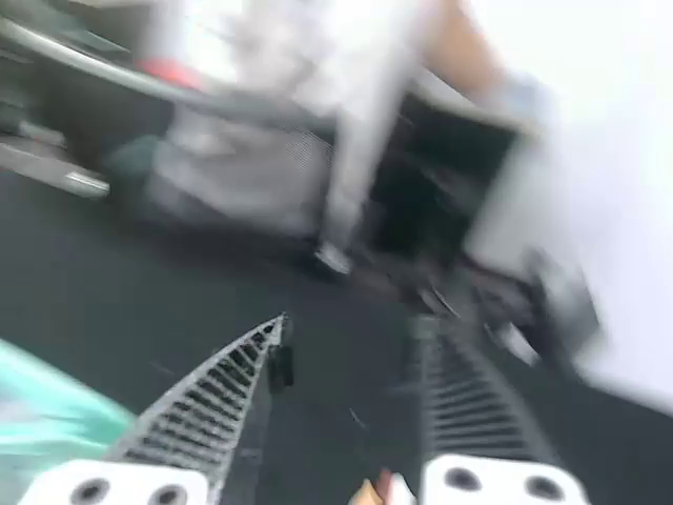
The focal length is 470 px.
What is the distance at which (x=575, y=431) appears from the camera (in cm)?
41.4

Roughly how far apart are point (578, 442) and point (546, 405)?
1.50 inches

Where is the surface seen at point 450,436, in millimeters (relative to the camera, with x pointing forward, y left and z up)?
(85, -19, -33)

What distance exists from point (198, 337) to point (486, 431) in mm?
372

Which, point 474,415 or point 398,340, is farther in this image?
point 398,340

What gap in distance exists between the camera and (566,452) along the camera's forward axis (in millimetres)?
397

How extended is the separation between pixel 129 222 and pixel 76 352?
0.174 meters

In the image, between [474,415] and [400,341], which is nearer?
[474,415]

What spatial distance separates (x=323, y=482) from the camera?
0.345 metres

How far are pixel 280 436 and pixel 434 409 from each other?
11.99 inches

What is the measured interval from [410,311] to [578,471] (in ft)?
0.652

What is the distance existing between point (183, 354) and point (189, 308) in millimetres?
52

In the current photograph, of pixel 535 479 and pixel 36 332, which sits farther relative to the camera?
pixel 36 332

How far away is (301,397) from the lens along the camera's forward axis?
1.291ft

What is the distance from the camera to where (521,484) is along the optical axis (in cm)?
7.3

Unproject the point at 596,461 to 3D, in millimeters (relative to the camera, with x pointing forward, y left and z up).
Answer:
(396, -209, -173)

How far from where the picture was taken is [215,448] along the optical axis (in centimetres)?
8.3

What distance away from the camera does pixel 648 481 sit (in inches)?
15.34

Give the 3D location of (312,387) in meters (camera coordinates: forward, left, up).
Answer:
(0.402, 0.028, -0.114)

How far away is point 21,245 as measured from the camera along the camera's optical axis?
1.534 feet

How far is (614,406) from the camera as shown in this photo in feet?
1.454
